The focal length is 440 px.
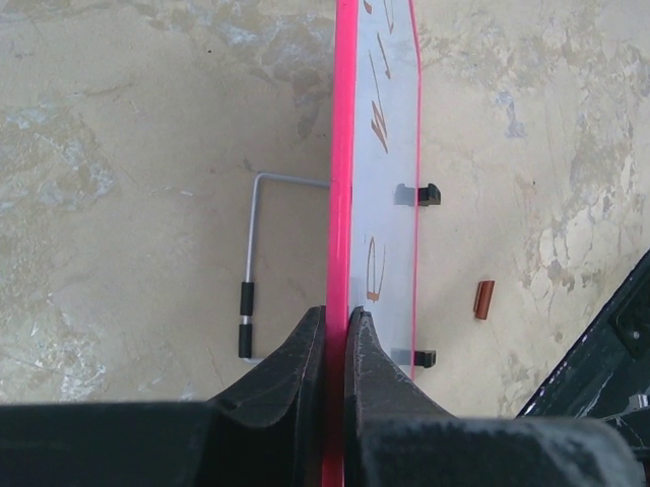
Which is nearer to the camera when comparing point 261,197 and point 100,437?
point 100,437

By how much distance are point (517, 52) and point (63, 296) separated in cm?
50.0

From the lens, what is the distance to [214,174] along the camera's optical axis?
13.94 inches

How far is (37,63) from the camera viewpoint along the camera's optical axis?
317 millimetres

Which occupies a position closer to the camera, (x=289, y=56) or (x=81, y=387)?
(x=81, y=387)

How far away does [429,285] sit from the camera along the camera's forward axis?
1.378ft

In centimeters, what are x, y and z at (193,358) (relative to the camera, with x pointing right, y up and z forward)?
(-9.9, -8.8, 34.1)

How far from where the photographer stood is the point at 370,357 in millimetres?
99

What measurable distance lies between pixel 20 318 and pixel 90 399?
0.07 m

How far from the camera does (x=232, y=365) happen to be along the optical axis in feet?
1.15

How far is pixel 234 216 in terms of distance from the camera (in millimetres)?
357

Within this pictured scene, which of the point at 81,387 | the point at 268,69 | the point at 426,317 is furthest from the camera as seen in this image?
the point at 426,317

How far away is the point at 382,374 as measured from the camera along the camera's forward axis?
0.09m

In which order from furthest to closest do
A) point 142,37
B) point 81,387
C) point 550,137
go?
point 550,137
point 142,37
point 81,387

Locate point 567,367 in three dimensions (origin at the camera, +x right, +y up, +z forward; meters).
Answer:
(0.280, -0.144, 0.478)

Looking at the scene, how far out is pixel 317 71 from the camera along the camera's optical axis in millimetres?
390

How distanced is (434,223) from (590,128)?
0.889 ft

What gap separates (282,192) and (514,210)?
260mm

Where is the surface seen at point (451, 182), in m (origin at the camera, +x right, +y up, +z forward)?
(0.129, 0.063, 0.436)

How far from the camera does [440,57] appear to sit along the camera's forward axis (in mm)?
440

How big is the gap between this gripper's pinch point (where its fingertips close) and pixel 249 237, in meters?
0.22

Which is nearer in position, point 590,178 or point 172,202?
point 172,202

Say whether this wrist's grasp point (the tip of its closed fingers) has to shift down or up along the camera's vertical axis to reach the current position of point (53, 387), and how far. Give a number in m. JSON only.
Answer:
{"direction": "down", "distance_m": 0.072}

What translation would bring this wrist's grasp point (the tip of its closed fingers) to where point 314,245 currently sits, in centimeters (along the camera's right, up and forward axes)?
(-1.3, 2.4, 23.2)

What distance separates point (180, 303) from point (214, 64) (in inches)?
7.54

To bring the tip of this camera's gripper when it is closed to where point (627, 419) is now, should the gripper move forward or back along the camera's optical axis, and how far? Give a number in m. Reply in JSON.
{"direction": "forward", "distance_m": 0.034}

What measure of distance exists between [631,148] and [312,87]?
1.460 ft
